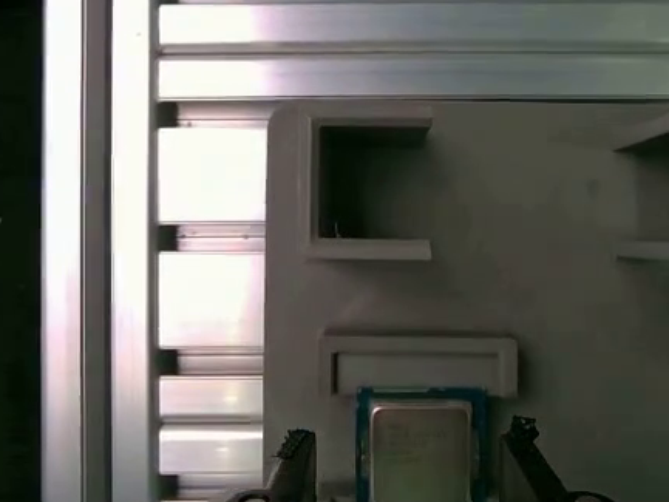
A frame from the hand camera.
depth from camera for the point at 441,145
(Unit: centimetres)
18.8
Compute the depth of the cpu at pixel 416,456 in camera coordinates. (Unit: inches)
7.0
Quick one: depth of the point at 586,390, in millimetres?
188
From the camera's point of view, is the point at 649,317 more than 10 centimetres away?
yes
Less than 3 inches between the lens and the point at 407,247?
no
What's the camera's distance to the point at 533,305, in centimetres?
18.8
